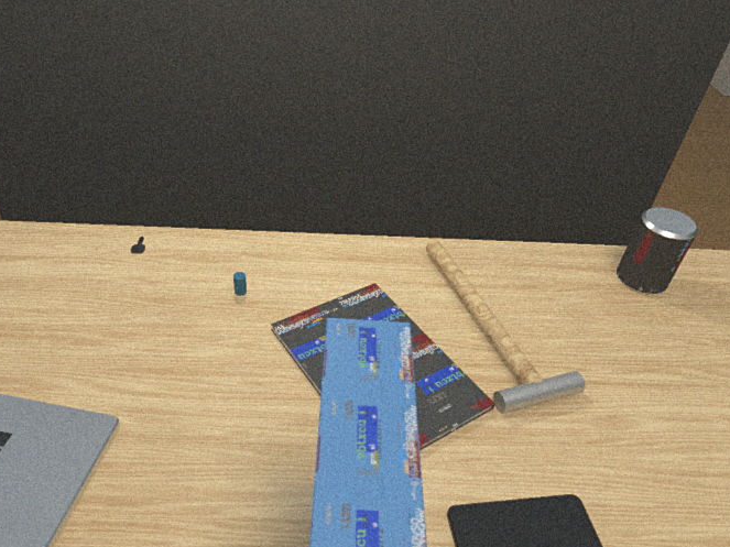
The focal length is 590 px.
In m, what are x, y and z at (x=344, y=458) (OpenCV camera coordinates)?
(-0.012, 0.100, 0.318)

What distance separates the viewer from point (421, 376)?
718 millimetres

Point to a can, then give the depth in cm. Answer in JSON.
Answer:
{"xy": [656, 250], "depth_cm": 83.8}

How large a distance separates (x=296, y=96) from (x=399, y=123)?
0.208 m

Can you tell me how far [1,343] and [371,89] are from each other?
2.483ft

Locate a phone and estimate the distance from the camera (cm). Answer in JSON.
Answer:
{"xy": [523, 535], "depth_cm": 57.9}

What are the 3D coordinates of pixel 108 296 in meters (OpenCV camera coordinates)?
(-0.354, 0.032, 0.795)

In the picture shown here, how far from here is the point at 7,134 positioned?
114.9 cm

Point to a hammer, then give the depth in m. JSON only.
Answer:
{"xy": [505, 346], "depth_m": 0.752}

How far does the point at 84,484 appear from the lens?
57.6cm

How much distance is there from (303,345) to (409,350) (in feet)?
1.237

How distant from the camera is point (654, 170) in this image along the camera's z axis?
49.53 inches

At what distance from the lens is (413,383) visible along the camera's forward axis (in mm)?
362

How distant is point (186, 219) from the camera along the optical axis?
4.253ft

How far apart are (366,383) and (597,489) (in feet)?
1.323

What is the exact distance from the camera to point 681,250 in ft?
2.732

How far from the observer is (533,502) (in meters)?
0.607
